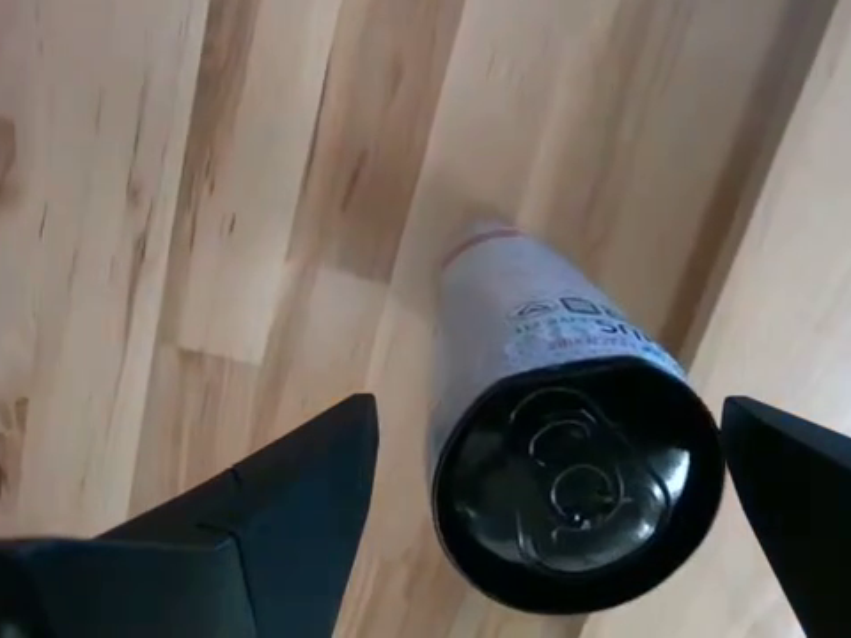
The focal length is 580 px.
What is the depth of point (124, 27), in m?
0.21
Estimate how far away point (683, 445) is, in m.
0.10
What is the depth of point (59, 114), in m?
0.21
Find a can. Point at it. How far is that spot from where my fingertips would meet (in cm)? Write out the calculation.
Where the fingertips would meet: at (564, 418), depth ≈ 10.9 cm
Can: at (575, 458), depth ≈ 10.2 cm
Forward = object depth - fingertip depth = 10.2 - 10.9 = -0.7 cm
Right of the fingertips ≈ 0.1 cm
Down from the fingertips ≈ 0.6 cm
Distance = √(forward² + right² + down²) = √((-0.7)² + 0.1² + 0.6²) = 0.9 cm
